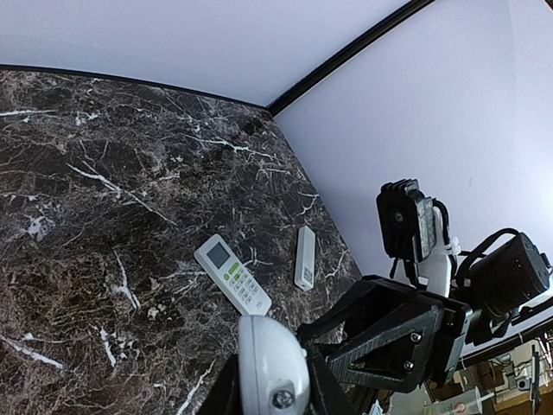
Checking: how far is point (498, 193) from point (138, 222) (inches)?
32.8in.
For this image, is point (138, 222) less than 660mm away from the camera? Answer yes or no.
Yes.
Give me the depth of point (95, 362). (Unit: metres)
0.226m.
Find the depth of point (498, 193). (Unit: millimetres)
633mm.
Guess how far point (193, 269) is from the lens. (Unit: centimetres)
38.1cm.
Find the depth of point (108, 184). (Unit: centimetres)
33.9cm.
